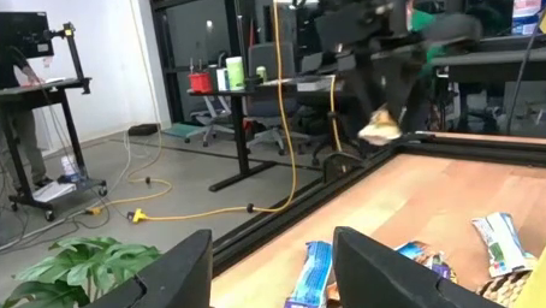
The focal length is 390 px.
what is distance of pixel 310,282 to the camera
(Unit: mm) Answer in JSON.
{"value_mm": 371}
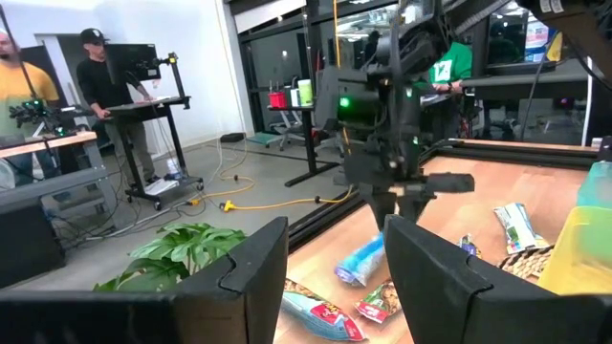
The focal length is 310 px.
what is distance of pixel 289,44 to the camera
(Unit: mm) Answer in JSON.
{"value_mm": 4639}
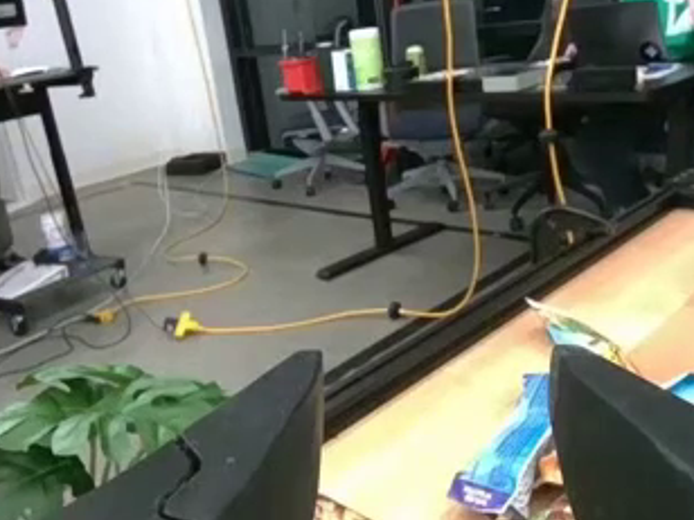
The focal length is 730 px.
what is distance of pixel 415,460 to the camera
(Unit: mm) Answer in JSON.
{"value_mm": 411}
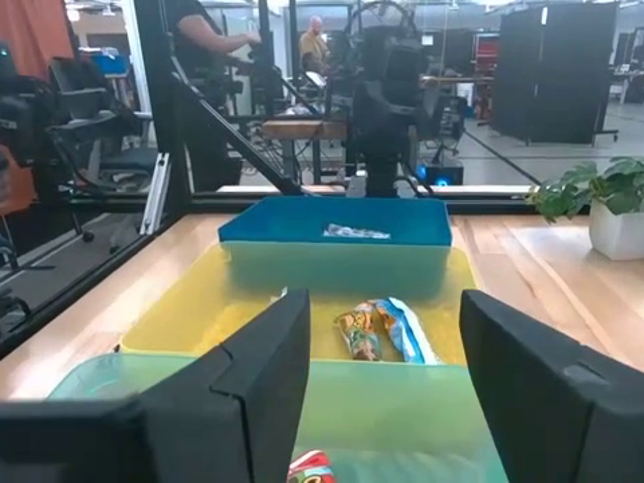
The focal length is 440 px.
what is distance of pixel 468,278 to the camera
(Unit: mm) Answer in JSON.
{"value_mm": 388}
